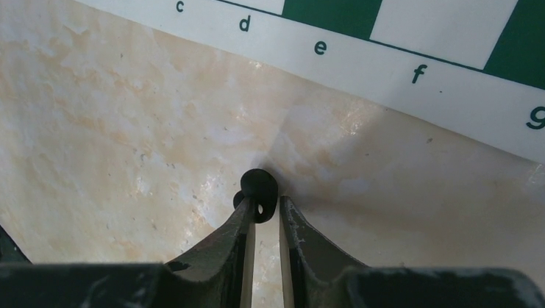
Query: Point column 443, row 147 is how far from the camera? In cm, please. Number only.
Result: 11.0
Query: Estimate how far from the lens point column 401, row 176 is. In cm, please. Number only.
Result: 12.1
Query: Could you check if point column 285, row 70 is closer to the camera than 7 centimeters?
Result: no
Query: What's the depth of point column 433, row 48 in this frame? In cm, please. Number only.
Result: 10.3
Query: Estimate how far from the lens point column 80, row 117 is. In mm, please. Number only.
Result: 227
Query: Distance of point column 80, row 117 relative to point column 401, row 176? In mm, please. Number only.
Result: 218
